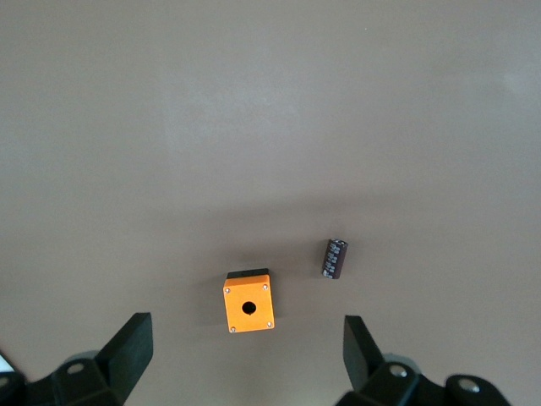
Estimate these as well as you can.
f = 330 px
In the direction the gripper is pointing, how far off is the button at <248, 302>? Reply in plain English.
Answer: That'd be 0.343 m.
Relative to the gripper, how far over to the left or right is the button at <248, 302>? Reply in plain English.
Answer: Estimate: 0.024 m to the left.
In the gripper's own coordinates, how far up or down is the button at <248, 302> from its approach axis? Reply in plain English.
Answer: Move 0.137 m down.
